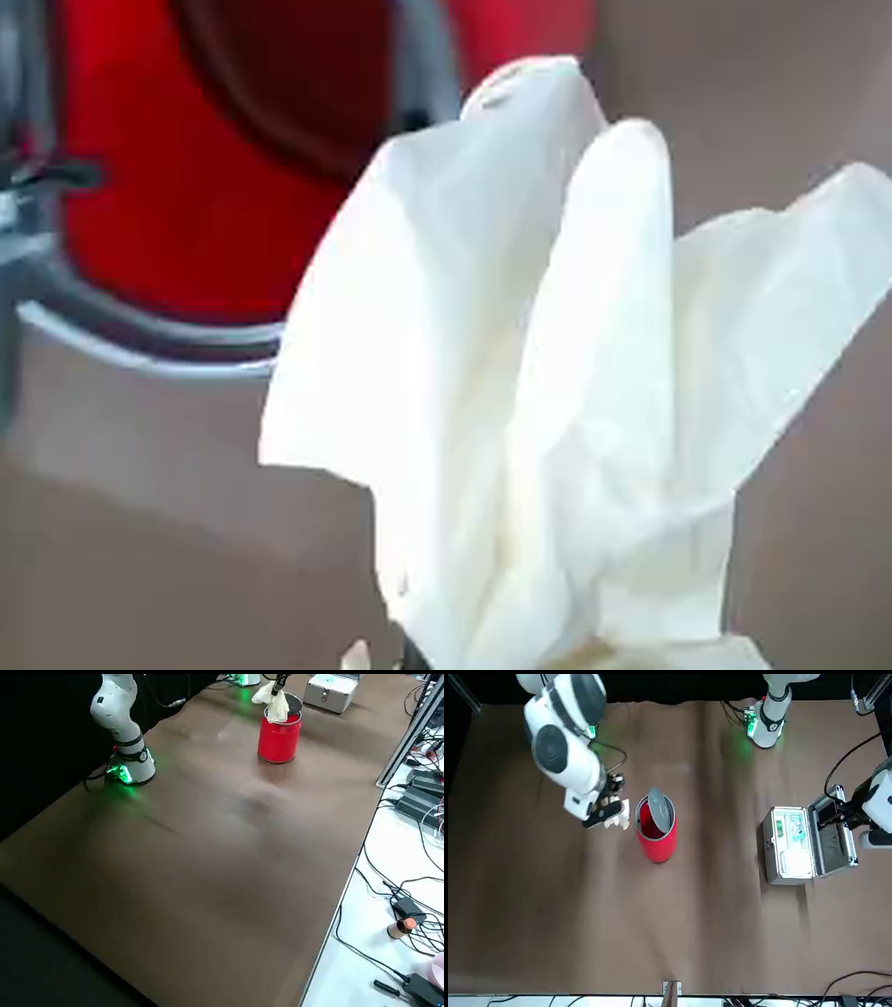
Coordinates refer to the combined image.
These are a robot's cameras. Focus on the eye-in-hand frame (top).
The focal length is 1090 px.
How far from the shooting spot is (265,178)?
1.557 ft

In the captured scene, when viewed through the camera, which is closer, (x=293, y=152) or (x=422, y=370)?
(x=422, y=370)

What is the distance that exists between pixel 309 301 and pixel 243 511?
514 millimetres

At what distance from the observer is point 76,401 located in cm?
62.3

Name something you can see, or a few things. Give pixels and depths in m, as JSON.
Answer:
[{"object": "gloves", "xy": [571, 365], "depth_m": 0.122}]

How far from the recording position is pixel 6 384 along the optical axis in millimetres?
333

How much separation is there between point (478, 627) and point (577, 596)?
11 mm

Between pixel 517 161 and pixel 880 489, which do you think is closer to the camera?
pixel 517 161

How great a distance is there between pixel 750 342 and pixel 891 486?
44.3cm

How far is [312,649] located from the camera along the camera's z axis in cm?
66.8

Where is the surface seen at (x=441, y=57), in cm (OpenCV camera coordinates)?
(-0.1, -6.9, 26.5)

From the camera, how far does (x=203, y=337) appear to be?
13.14 inches

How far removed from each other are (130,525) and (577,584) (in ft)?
1.884

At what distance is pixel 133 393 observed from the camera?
2.002ft

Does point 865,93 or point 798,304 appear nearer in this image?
point 798,304

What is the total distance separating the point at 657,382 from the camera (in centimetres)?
12.2

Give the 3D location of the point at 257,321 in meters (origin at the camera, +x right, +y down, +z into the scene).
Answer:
(-0.057, -0.005, 0.339)

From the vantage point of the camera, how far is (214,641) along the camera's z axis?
2.247 ft
